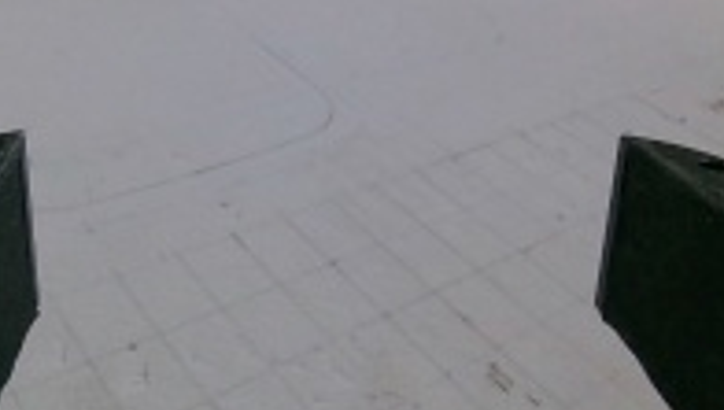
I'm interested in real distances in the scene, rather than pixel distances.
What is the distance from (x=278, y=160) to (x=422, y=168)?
53 millimetres

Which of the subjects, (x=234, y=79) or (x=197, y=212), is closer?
(x=197, y=212)

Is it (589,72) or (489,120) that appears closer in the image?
(489,120)

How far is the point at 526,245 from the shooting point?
0.892 ft

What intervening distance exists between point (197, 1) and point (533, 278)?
0.686 feet

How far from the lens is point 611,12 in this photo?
459mm

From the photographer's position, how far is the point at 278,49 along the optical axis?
348 mm

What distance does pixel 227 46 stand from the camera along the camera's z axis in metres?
0.341

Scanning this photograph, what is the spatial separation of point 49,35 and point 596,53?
26.1 cm

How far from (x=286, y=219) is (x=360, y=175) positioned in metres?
0.039

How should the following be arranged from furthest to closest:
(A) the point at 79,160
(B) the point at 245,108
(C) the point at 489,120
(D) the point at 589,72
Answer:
(D) the point at 589,72, (C) the point at 489,120, (B) the point at 245,108, (A) the point at 79,160

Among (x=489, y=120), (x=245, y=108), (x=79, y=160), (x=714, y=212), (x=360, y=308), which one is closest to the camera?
(x=714, y=212)

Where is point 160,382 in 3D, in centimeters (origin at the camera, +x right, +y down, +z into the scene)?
(-5.0, 4.4, 19.6)

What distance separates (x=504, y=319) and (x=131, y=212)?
0.115 metres

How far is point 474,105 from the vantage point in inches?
13.46

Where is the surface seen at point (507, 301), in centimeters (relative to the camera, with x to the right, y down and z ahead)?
(4.2, 2.8, 24.9)

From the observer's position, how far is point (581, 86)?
0.377 metres

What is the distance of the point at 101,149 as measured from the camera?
0.868 feet

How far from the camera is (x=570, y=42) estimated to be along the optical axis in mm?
416

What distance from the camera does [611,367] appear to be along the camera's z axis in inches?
9.30

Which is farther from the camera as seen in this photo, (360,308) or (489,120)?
(489,120)

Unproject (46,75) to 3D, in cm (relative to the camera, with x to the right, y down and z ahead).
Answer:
(-12.2, -5.0, 29.4)
